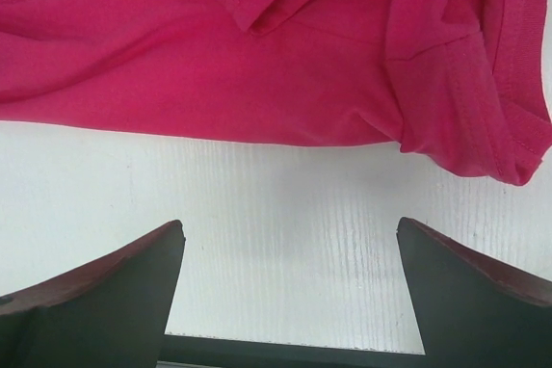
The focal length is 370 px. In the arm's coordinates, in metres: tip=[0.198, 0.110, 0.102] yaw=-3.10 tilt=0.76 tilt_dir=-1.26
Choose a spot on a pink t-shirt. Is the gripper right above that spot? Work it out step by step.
Pink t-shirt: pixel (286, 45)
Going straight down, the gripper lands at: (330, 182)
Gap right in the image ≈ -0.025 m
Gap up in the image ≈ 0.089 m
Image right, in the arm's axes = (cos(yaw), sin(yaw)) = (cos(-3.10), sin(-3.10)) = (-0.999, -0.042)
Image up, in the arm's axes = (-sin(yaw), cos(yaw)) = (0.042, -0.999)
Move = gap right × image right + gap up × image up = -0.025 × (-0.999, -0.042) + 0.089 × (0.042, -0.999) = (0.029, -0.088) m
Target = tip + move = (0.198, 0.110) + (0.029, -0.088) = (0.227, 0.022) m
Distance to move = √(0.029² + (-0.088)²) = 0.093 m
Lined up (within 0.02 m)? 0.093 ≥ 0.02, so no
